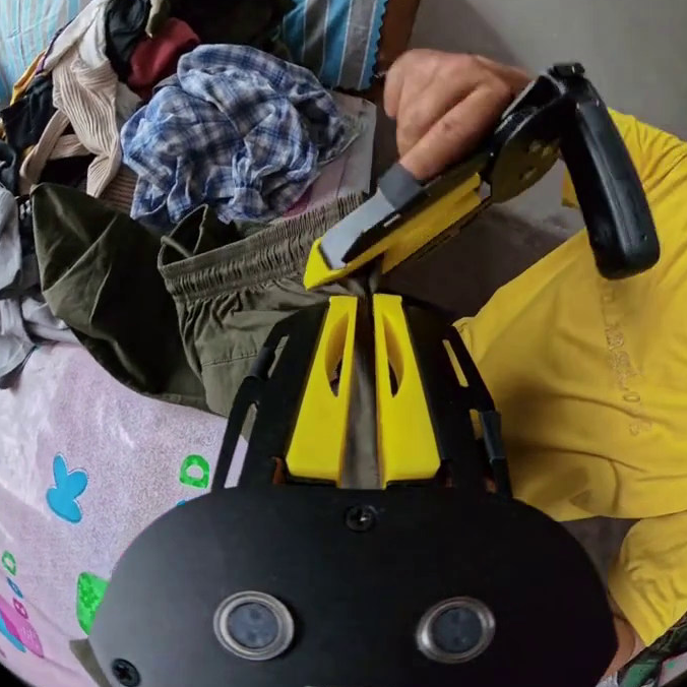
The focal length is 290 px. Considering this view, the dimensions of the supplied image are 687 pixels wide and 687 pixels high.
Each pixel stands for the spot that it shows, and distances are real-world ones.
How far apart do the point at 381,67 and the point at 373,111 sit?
0.587ft

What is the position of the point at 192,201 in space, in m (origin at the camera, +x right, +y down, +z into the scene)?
(-0.286, -0.255, 0.449)

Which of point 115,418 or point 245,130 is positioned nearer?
point 115,418

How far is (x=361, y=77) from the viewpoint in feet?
2.332

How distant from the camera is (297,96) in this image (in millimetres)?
454

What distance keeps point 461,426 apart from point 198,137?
23.00 inches

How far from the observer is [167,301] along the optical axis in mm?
394

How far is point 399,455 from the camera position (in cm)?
6.9

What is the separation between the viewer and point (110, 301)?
1.032 feet

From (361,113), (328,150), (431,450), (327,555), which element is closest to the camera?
(327,555)

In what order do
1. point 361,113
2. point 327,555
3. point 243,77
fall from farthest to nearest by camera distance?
point 361,113, point 243,77, point 327,555

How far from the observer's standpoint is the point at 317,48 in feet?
2.041

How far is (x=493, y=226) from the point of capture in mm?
1790

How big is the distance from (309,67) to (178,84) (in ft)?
1.902

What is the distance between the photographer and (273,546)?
4.7 centimetres

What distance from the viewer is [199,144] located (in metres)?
0.404

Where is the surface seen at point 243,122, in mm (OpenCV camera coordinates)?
(-199, -416, 426)

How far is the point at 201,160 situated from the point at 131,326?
331 mm

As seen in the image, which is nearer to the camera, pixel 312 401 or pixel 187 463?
pixel 312 401

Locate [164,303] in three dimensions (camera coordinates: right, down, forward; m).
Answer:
(-0.277, -0.054, 0.391)

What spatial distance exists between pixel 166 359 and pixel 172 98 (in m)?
0.464

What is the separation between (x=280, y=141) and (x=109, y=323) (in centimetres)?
44.0

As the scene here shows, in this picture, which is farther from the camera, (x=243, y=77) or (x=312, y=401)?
(x=243, y=77)
